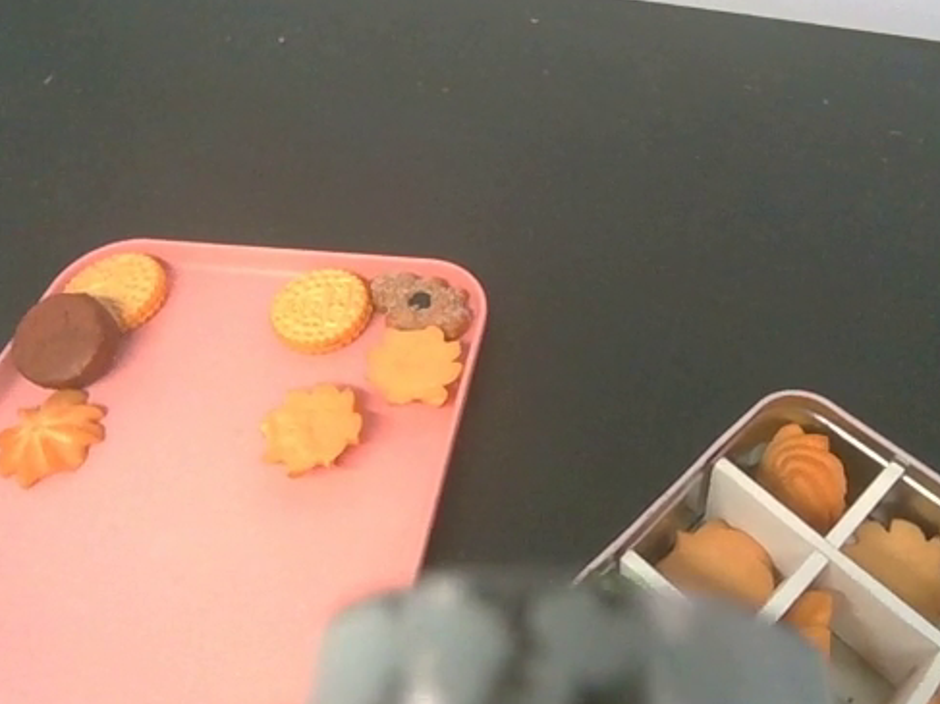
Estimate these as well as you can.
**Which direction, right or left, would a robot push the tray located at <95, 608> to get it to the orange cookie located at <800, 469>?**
right

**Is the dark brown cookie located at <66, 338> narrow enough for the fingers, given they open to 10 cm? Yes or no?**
yes

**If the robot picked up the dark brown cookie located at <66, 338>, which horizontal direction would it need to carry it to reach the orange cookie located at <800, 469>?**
right

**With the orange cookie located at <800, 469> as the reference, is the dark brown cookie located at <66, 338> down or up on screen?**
up

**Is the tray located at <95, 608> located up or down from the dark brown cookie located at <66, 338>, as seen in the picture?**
down

